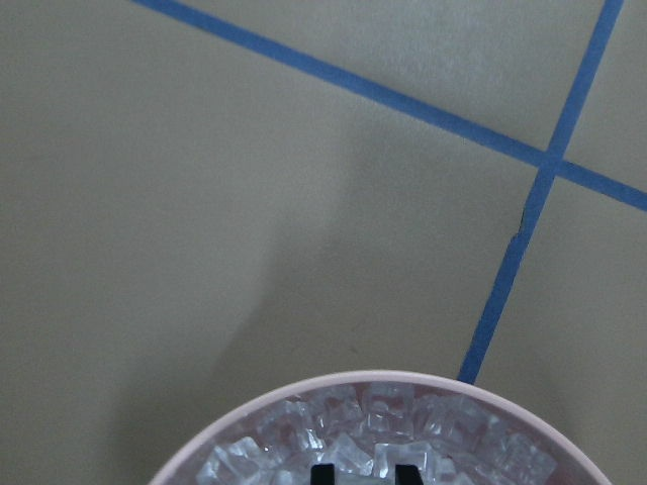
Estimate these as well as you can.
From the surface at column 312, row 95 to the surface at column 24, row 143 it is 7 inches.
The direct distance between the surface at column 308, row 461 and the surface at column 552, row 317 works out to 6 inches.
Of the surface at column 496, row 461 and the surface at column 552, row 317, the camera is farther from the surface at column 552, row 317.
The depth of the surface at column 312, row 95 is 11 inches.
